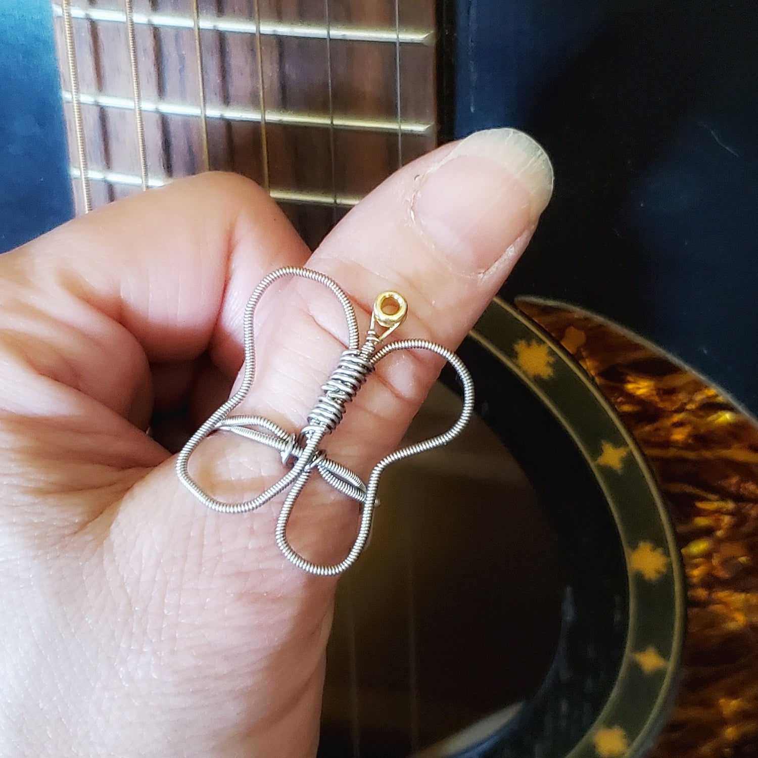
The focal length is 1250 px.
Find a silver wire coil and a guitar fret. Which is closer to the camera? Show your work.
Silver wire coil: pixel (320, 425), depth ≈ 13.9 cm
Guitar fret: pixel (265, 27), depth ≈ 18.5 cm
Comparison: 13.9 < 18.5
Closer: silver wire coil
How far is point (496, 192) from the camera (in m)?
0.142
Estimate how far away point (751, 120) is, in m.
0.164
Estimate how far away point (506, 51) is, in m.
0.172
